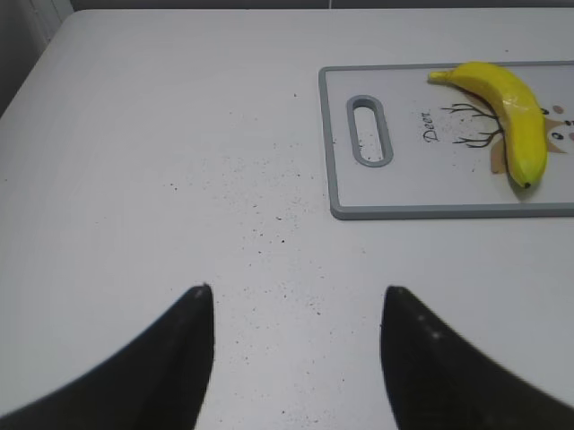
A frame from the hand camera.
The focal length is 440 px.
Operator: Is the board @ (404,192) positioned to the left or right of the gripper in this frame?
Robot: right
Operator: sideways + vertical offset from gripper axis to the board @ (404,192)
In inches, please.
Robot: right by 4.1, then down by 2.6
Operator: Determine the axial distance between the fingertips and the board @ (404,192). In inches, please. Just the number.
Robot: 11.5
